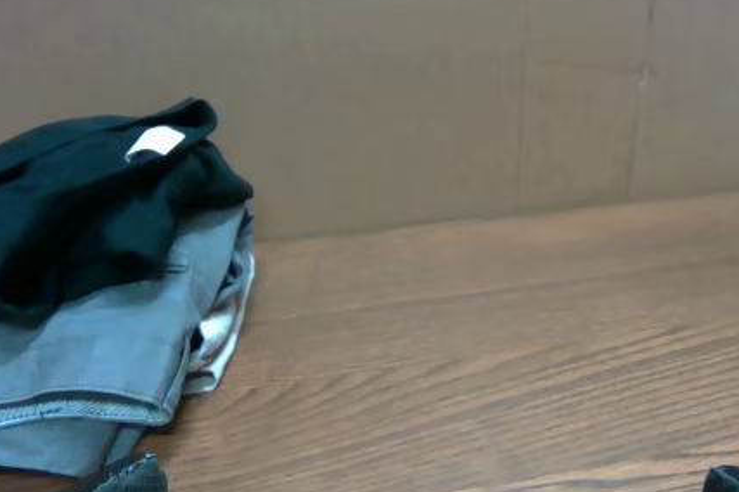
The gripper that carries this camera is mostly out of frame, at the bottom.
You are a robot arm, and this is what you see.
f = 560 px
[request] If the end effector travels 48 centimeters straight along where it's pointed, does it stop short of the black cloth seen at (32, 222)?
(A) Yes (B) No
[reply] B
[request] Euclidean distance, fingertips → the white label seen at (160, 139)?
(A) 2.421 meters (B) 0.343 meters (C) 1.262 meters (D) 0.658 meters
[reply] B
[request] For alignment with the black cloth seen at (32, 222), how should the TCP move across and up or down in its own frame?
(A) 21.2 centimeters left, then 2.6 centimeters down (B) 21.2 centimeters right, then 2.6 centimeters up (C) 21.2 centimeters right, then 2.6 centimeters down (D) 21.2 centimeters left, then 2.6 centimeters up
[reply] A
